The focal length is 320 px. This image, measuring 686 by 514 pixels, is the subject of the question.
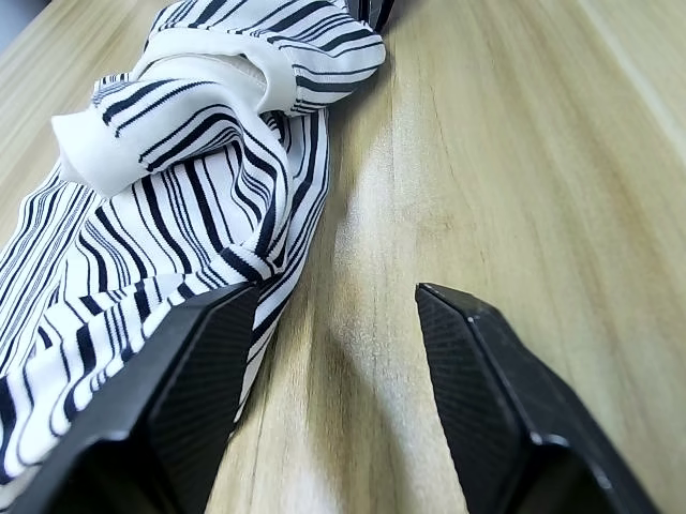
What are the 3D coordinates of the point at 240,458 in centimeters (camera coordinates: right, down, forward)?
(-3.6, 6.3, 11.2)

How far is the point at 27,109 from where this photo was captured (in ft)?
1.23

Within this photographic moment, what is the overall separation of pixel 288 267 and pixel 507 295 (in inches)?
3.12

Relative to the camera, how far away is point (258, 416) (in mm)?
117

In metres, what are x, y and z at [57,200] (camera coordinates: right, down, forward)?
(-0.207, -0.054, 0.231)

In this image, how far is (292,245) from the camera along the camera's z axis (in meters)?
0.13

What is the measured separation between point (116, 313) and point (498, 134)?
17.5 cm

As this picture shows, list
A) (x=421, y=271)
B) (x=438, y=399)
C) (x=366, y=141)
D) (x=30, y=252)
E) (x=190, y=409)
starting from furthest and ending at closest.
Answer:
(x=30, y=252)
(x=366, y=141)
(x=421, y=271)
(x=438, y=399)
(x=190, y=409)

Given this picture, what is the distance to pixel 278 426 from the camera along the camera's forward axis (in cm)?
11.3

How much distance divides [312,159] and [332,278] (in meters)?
0.06

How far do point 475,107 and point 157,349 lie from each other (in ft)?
0.54

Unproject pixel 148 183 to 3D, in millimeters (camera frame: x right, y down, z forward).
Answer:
(-84, -39, 138)

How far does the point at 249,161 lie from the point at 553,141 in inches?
4.84

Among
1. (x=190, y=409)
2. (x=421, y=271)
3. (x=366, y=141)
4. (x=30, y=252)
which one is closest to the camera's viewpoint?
(x=190, y=409)

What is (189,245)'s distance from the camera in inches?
5.45

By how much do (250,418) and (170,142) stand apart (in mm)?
110

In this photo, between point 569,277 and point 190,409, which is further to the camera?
point 569,277

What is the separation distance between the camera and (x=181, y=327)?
6.5 centimetres

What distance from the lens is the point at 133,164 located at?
0.419 feet

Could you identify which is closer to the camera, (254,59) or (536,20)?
(254,59)

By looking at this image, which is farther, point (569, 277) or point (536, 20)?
point (536, 20)

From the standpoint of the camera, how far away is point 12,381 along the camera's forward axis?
109mm

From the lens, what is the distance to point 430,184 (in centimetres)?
14.1
